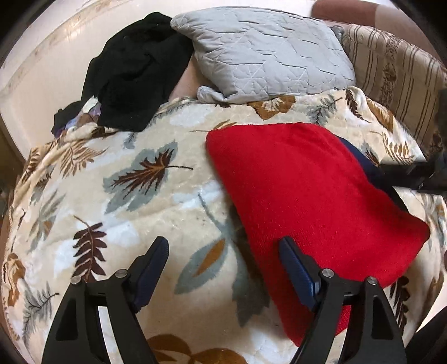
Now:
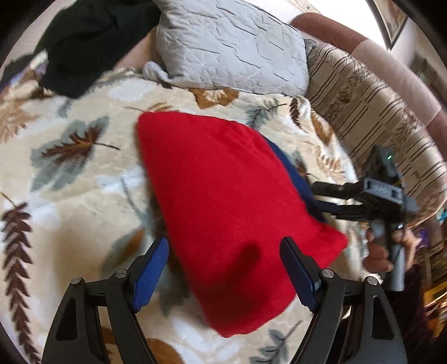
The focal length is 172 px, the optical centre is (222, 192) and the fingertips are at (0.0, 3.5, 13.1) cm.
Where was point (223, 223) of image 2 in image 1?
[303, 225]
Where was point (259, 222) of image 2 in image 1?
[340, 219]
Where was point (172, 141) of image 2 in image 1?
[242, 151]
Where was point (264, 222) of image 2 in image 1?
[344, 219]
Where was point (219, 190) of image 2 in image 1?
[295, 192]
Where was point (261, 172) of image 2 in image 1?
[334, 168]
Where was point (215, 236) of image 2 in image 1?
[295, 238]
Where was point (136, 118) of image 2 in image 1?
[203, 139]
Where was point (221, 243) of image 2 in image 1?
[301, 245]
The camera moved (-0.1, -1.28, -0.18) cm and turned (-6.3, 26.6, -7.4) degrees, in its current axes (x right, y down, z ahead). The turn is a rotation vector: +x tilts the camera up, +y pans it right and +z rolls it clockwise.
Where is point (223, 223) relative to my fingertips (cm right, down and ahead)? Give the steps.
In image 1: (303, 225)
Lens distortion: too large to triangulate
Depth ~ 13.6 cm
Right of the camera = (x - centre x) * depth / focal length = (223 - 222) * 13.6 / 172 = 0.1 cm
Down from the camera = (y - centre y) * depth / focal length = (223 - 192) * 13.6 / 172 = 2.5 cm
Offset = (right, down, depth) - fingertips = (0.1, 2.5, 13.6) - (0.0, 3.5, 13.1) = (0.1, -1.0, 0.5) cm
Between the fingers? maybe
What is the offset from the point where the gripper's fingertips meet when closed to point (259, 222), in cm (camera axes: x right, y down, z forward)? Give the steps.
In image 1: (340, 219)
Lens distortion: too large to triangulate
Depth ~ 14.4 cm
Right of the camera = (x - centre x) * depth / focal length = (259 - 222) * 14.4 / 172 = 3.1 cm
Down from the camera = (y - centre y) * depth / focal length = (222 - 192) * 14.4 / 172 = 2.5 cm
Offset = (right, down, depth) - fingertips = (3.1, 2.5, 14.4) - (0.0, 3.5, 13.1) = (3.1, -1.0, 1.3) cm
Between the fingers? no
